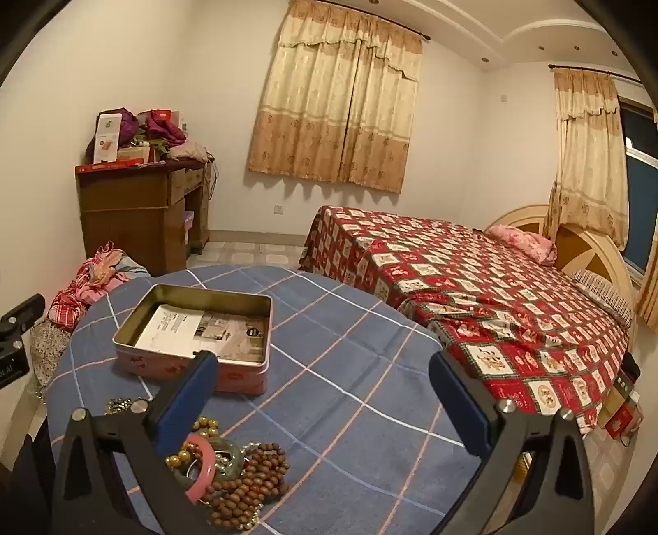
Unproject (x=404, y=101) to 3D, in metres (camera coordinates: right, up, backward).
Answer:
(0.834, 1.787, -1.957)

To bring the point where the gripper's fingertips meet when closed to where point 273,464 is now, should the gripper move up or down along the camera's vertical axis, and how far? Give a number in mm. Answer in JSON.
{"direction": "down", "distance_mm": 120}

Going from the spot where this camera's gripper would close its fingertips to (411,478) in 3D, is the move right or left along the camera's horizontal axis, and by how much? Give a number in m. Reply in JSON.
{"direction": "right", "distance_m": 0.090}

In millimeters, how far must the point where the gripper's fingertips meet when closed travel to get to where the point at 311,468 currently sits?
160

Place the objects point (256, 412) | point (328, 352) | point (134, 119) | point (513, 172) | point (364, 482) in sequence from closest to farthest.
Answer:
point (364, 482) < point (256, 412) < point (328, 352) < point (134, 119) < point (513, 172)

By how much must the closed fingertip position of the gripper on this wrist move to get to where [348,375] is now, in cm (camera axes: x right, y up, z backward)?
(3.6, -9.1, -19.2)

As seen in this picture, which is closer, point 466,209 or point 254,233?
point 254,233

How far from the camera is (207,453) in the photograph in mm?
156

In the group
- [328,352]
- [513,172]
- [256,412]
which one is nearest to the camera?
[256,412]

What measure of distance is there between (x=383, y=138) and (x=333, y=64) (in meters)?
0.901

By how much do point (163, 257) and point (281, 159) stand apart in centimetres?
142.2

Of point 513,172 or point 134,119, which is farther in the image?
point 513,172

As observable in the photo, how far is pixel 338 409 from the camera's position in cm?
26.9

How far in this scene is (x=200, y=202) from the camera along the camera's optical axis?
1.801 metres

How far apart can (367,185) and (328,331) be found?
7.253 ft

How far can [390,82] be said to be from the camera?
183.8cm

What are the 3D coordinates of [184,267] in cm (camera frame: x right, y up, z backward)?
(-88.3, 8.3, -146.3)

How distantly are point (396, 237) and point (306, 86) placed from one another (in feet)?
5.820

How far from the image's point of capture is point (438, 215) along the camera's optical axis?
8.875ft

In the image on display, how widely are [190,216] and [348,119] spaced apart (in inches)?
64.08

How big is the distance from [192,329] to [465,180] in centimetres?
322.3

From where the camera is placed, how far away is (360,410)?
10.65 inches

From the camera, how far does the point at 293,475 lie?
186 millimetres

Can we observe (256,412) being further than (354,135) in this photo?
No

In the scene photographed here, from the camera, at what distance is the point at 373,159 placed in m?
2.193

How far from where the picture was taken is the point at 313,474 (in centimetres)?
18.9

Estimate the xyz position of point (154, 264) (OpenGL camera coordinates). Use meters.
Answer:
(-0.887, 0.086, -1.135)
